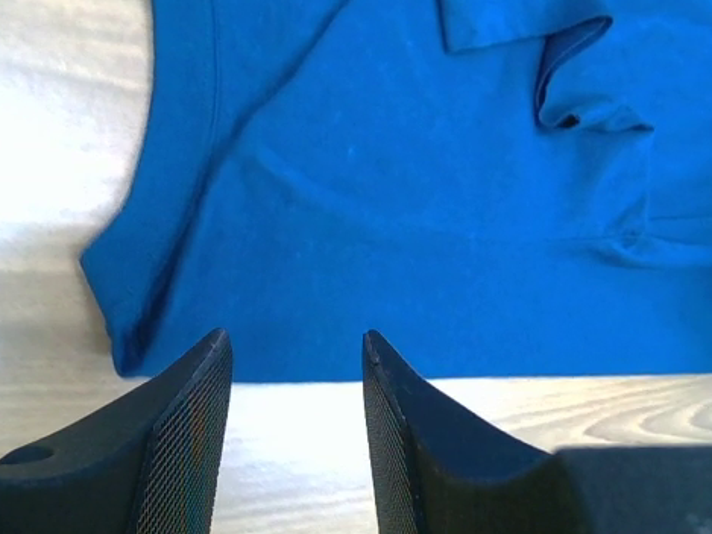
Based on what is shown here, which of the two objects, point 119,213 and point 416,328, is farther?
point 416,328

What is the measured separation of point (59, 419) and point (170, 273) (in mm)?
64

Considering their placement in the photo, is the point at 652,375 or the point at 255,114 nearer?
the point at 255,114

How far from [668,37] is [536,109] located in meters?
0.11

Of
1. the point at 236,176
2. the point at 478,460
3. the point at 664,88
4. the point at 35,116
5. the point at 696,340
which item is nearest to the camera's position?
the point at 478,460

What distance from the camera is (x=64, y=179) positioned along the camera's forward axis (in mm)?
200

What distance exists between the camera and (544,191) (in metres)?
0.30

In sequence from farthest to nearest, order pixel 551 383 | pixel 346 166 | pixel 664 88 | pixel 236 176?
pixel 664 88, pixel 551 383, pixel 346 166, pixel 236 176

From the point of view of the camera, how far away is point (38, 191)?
0.20 meters

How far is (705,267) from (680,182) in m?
0.06

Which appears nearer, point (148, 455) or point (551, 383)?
point (148, 455)

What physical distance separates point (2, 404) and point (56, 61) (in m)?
0.12

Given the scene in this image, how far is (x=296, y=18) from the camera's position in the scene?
0.23 meters

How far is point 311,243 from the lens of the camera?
241 mm

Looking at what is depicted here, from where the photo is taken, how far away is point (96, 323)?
0.680ft

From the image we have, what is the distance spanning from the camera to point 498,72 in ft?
0.92

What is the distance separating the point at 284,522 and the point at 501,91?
8.48 inches

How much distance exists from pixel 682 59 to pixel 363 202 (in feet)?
0.73

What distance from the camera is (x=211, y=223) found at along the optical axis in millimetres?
221

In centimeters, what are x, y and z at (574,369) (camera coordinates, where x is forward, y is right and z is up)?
(32.0, 11.5, -5.4)

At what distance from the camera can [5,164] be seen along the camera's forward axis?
19.1cm

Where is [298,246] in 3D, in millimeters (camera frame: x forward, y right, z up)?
(238, -23, 8)

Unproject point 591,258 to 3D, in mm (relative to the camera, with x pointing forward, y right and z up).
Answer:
(316, 122, 4)
